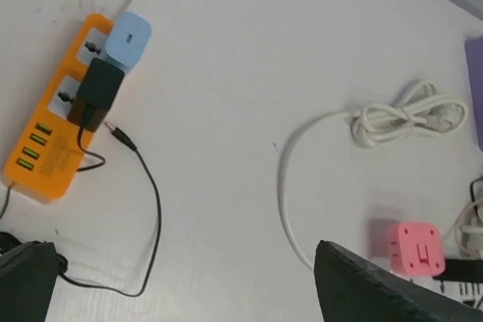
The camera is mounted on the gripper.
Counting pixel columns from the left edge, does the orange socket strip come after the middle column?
No.
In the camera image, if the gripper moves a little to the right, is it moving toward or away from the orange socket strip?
Away from.
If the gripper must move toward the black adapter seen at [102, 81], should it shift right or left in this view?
Left.
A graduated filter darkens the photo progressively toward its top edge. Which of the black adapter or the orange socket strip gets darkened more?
The black adapter.
